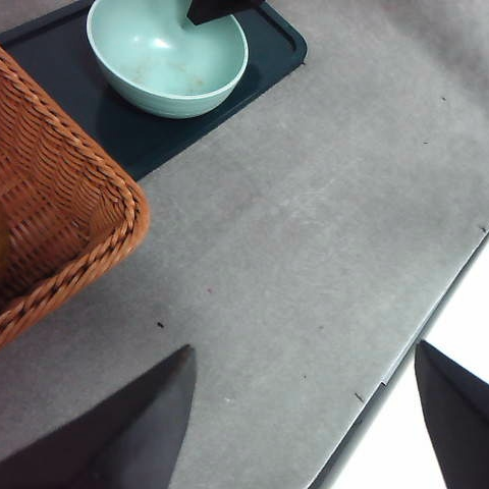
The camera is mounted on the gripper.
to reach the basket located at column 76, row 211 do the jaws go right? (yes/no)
No.

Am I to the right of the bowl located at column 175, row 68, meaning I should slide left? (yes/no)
Yes.

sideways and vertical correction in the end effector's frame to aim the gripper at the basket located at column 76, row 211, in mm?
Left by 164 mm / down by 22 mm.

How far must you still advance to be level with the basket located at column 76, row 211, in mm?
211 mm.

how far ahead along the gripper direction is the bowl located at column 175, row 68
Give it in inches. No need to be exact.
13 in.

